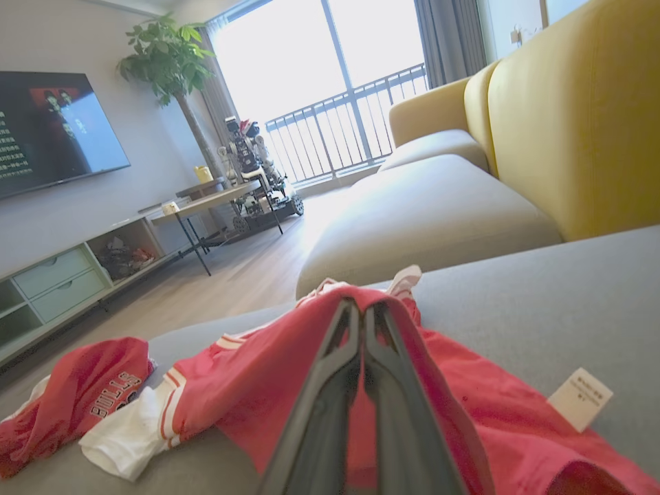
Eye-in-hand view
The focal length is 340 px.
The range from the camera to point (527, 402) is 20 centimeters.
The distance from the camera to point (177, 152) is 359 centimeters.
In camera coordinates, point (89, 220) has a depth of 264 centimeters.
